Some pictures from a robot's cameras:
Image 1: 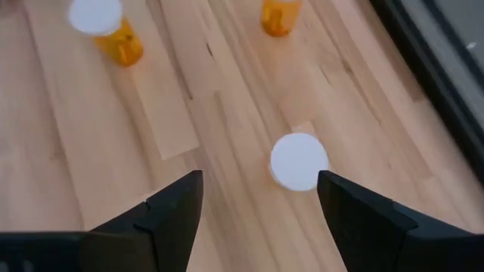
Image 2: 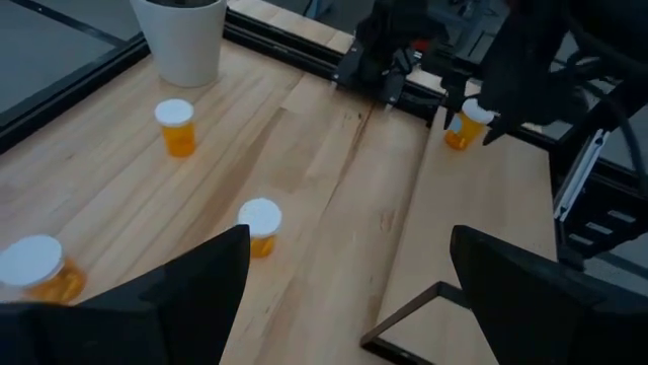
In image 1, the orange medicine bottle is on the left.
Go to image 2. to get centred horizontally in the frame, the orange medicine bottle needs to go left.
